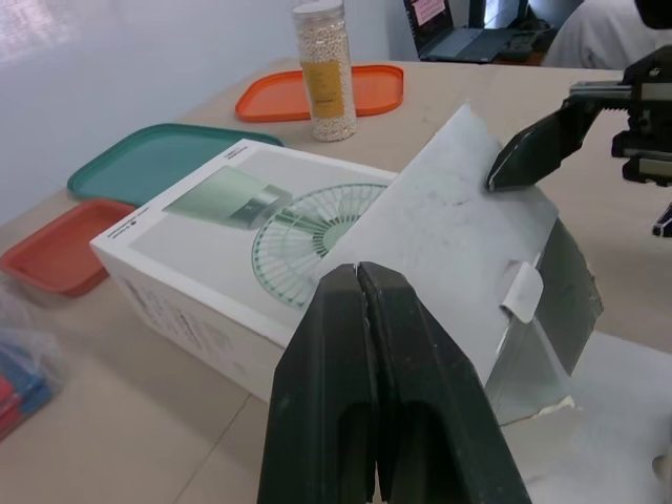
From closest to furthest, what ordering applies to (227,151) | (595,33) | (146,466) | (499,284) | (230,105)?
(499,284) < (146,466) < (227,151) < (230,105) < (595,33)

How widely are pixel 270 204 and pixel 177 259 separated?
0.212 feet

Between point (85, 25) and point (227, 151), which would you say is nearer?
point (227, 151)

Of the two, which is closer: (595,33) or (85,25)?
(85,25)

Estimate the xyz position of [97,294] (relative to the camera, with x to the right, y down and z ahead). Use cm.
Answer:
(-19.7, 3.4, 33.7)

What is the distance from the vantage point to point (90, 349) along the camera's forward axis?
0.970 feet

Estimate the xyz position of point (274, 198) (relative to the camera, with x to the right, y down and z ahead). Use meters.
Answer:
(-0.039, -0.034, 0.261)

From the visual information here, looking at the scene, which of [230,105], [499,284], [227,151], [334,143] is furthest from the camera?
[230,105]

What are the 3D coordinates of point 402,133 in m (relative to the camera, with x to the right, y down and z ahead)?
(0.077, -0.140, 0.483)

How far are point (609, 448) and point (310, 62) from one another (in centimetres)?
40.6

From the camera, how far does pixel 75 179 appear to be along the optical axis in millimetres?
474

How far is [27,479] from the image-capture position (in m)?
0.233

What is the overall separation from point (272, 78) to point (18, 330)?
19.40 inches

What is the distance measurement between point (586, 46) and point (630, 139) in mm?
918

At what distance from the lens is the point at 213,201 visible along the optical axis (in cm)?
26.7

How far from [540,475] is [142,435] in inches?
8.63

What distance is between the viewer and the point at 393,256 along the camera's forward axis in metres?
0.160

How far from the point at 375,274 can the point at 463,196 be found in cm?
11.2

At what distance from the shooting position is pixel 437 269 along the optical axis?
0.555ft

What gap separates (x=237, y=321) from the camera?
7.56 inches

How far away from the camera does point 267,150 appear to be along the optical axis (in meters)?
0.308

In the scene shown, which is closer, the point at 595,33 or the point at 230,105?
the point at 230,105

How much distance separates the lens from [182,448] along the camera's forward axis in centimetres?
23.4
